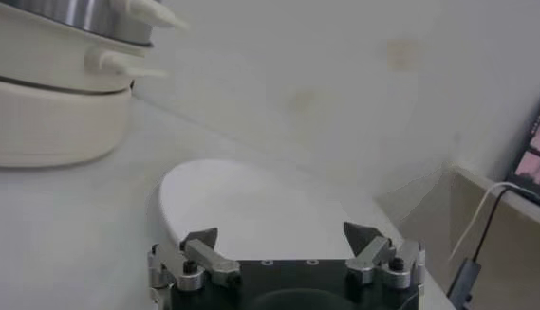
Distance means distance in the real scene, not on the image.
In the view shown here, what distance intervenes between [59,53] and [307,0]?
0.497m

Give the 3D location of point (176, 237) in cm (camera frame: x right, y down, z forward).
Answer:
(-7.9, 7.0, 26.7)

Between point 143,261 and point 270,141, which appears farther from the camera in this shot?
point 270,141

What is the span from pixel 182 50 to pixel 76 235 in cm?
48.3

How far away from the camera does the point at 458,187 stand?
74.2cm

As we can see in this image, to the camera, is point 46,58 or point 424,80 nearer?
point 46,58

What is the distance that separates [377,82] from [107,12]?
0.547 m

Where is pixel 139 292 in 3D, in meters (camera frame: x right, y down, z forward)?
(-0.099, 0.104, 0.236)

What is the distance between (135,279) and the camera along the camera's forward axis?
0.805ft

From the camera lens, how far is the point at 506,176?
2.294 ft

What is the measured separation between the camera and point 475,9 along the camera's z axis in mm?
646

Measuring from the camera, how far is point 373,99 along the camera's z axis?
689 millimetres

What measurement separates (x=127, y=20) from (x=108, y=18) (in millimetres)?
22

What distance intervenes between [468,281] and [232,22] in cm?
63.4

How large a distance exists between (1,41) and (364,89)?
606mm

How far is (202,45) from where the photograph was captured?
2.132ft

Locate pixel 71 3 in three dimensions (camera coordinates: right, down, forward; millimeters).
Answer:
(-164, -126, 259)

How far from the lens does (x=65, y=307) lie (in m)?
0.202

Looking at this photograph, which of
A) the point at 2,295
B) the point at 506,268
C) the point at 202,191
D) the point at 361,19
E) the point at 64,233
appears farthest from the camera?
the point at 506,268

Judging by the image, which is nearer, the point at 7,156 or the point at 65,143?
the point at 7,156

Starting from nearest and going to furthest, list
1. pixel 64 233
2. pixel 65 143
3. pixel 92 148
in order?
1. pixel 64 233
2. pixel 65 143
3. pixel 92 148

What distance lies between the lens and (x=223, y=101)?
2.235ft

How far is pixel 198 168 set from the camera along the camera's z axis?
422 millimetres
